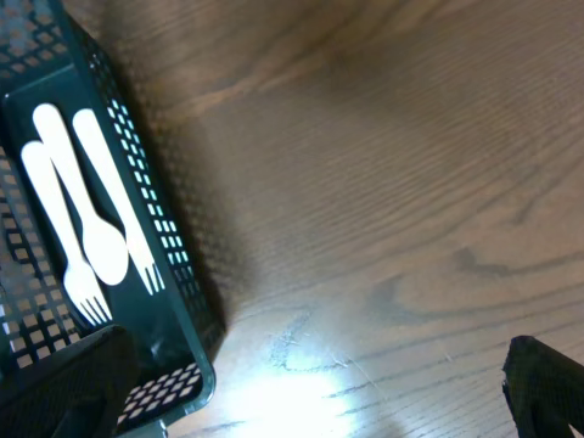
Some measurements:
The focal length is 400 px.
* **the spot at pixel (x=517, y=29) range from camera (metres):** 0.302
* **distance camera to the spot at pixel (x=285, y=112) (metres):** 0.322
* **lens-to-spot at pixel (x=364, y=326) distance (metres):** 0.313
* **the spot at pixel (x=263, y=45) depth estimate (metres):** 0.325
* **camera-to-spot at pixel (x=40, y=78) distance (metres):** 0.339
